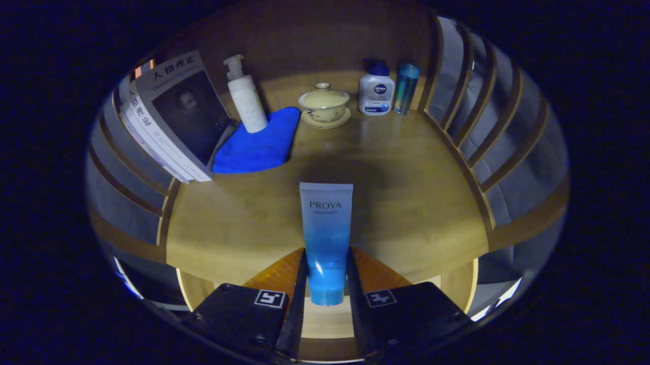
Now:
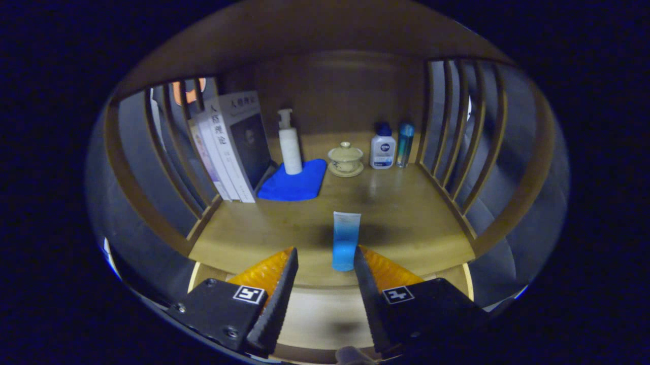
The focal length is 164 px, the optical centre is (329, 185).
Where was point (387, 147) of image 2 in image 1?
[382, 89]
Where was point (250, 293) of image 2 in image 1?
on the gripper
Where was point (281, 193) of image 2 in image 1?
[240, 164]
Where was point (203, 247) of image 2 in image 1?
[174, 250]
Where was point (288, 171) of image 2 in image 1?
[249, 129]
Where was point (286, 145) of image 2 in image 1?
[240, 98]
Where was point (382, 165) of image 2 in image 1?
[376, 111]
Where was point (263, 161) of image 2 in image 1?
[217, 123]
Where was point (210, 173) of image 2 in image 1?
[155, 158]
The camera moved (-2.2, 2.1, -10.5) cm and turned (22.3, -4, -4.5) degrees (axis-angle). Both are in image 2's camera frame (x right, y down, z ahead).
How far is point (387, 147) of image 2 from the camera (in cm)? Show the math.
In image 1: (382, 89)
Lens distortion: too large to triangulate
Estimated depth ≈ 37.4 cm
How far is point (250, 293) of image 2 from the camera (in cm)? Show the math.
In image 1: it moves with the camera, so can't triangulate
Estimated depth ≈ 5.9 cm
